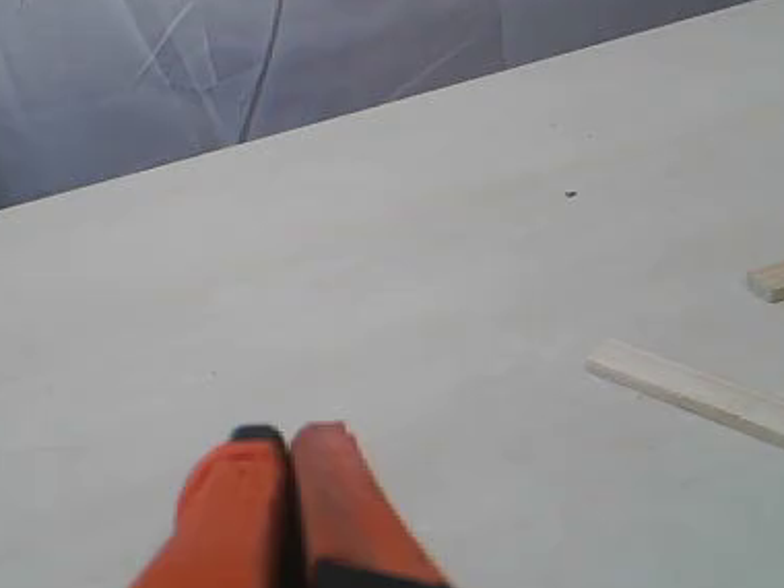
- Tell me whether the wooden stick @ (772, 421) is left or right of the end effector. Reply in plain English.
- Relative to the end effector, the wooden stick @ (772, 421) falls on the right.
- How far should the end effector advance along its axis to be level with the wooden stick @ (772, 421)? Roughly is fine. Reply in plain English.
- Along the tool axis, the wooden stick @ (772, 421) sits beyond the tool tip by 22 cm.
